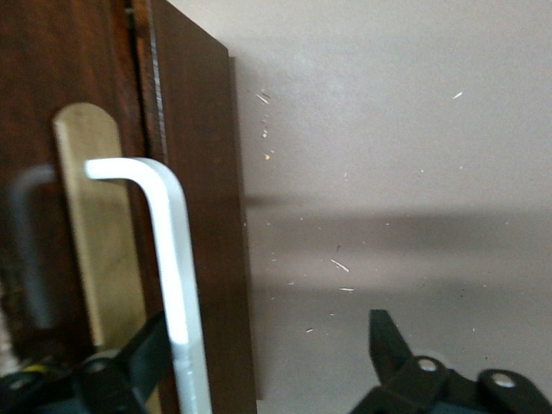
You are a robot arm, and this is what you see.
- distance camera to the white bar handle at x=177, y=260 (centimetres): 12.8
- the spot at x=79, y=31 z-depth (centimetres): 12.7
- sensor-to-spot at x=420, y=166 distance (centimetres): 24.3
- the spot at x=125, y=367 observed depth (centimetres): 11.1
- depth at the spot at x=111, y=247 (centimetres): 13.6
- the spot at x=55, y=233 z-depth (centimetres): 12.1
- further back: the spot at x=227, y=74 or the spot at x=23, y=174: spot at x=227, y=74
